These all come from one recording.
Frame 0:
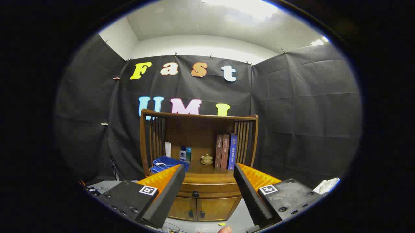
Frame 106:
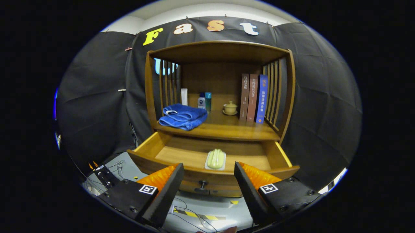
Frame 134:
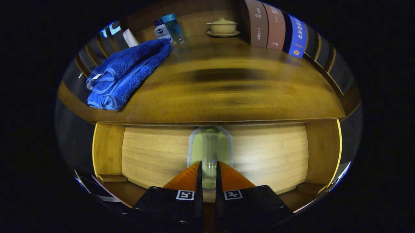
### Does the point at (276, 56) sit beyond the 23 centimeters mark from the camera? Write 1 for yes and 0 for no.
0

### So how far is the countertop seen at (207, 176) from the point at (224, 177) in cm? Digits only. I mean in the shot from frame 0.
9.4

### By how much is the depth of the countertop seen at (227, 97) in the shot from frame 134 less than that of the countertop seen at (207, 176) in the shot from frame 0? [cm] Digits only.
42.1

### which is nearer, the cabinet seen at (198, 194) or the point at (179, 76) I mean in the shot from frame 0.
cabinet seen at (198, 194)

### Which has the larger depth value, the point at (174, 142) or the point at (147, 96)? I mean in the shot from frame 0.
point at (147, 96)

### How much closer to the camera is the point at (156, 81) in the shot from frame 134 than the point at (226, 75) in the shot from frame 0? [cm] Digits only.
113.1

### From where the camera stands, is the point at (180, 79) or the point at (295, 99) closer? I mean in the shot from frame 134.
point at (295, 99)

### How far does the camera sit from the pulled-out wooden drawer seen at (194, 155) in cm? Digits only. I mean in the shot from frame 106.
42.9

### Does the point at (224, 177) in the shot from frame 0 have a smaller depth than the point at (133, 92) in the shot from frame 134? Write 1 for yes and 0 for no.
0

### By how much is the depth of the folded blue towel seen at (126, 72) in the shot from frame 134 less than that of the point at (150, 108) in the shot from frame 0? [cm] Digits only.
96.4

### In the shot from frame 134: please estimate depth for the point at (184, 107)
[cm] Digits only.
10.5

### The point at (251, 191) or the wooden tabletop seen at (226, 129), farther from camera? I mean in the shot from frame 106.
wooden tabletop seen at (226, 129)

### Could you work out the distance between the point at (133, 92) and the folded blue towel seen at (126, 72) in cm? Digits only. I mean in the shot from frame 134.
4.0

